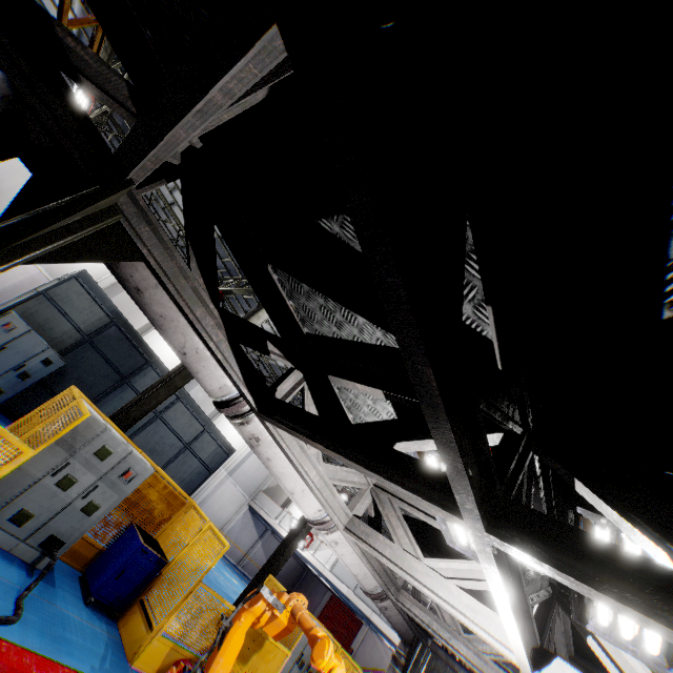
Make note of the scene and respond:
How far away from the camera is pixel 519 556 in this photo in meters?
1.45

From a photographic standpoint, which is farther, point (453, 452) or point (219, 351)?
point (219, 351)

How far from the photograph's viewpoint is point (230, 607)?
7.12 meters

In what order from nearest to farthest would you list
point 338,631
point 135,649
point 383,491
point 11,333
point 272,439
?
point 272,439 → point 383,491 → point 135,649 → point 11,333 → point 338,631

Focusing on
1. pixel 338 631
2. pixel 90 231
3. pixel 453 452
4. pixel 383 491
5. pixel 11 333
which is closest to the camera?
pixel 453 452

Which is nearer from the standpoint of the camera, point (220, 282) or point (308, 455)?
point (308, 455)

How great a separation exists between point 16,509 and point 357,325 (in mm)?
6860

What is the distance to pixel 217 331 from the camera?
2.68 m

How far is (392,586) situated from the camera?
487cm

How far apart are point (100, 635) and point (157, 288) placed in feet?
23.0

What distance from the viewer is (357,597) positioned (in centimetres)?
1950

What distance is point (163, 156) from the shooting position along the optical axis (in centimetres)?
162

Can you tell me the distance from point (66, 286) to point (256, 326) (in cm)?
1214

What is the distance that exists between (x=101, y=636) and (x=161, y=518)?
2.30m

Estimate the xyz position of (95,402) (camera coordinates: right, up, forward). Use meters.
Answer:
(-8.81, -2.40, 12.29)

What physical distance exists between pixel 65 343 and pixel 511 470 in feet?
46.6

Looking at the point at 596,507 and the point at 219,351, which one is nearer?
the point at 596,507

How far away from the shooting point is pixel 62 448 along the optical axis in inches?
232

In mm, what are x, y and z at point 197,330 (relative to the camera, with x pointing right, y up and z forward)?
(-1066, 44, 2574)

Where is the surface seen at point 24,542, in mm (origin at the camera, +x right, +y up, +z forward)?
(-5281, -3482, 5699)

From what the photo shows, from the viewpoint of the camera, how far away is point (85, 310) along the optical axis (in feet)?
38.9

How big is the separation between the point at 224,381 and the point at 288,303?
88 cm

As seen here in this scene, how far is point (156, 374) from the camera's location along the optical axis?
13641 mm
